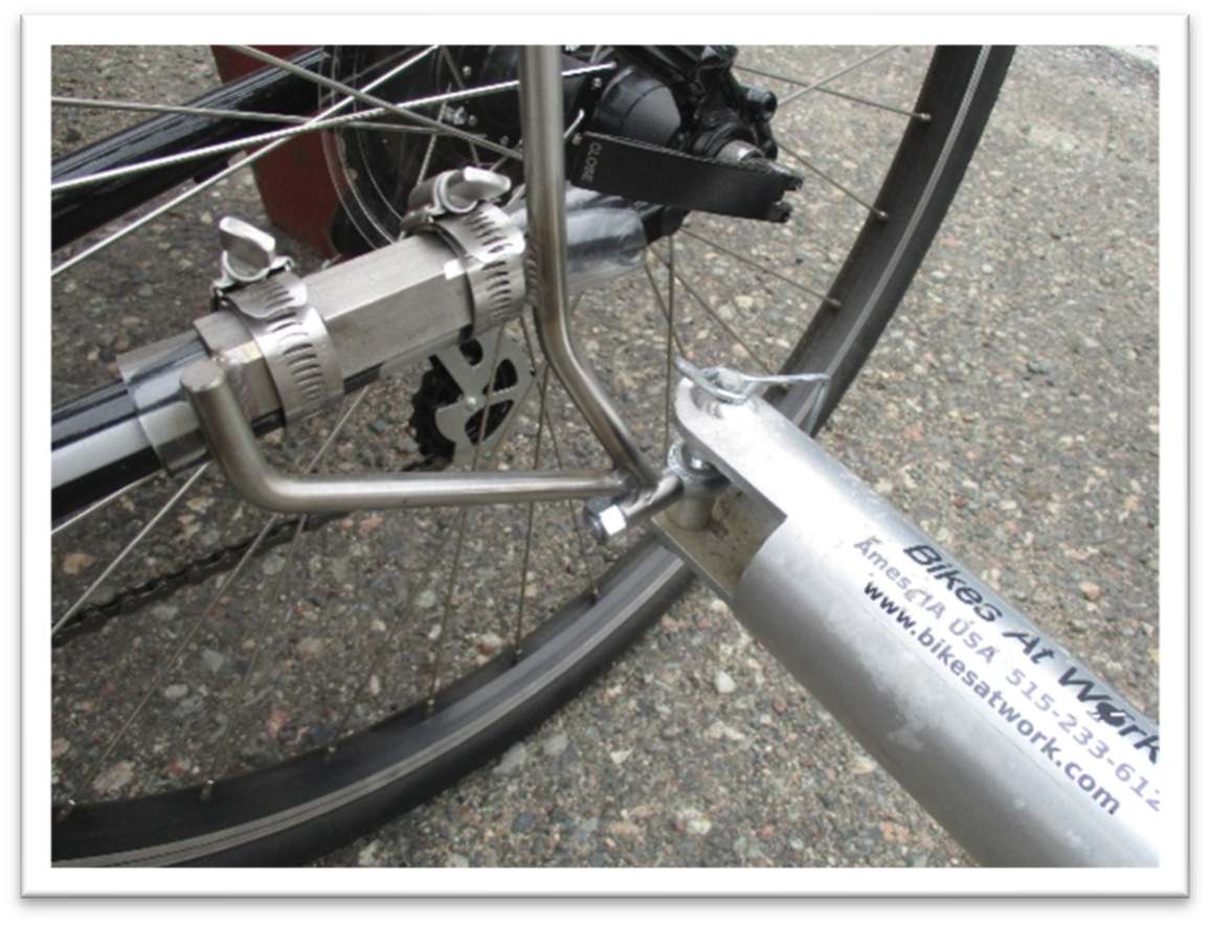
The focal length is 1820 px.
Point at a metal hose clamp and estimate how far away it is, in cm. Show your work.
Location: (474, 239)
Endpoints: (443, 172), (513, 317)
Apparent size = sqrt((513 - 443)**2 + (317 - 172)**2) = 161 px
True size ~ 5.5 cm
Depth = focal length * true size / apparent size = 1820 * 5.5 / 161 = 62.2 cm
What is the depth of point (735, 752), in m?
0.892
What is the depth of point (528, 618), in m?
0.925
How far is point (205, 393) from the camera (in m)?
0.547
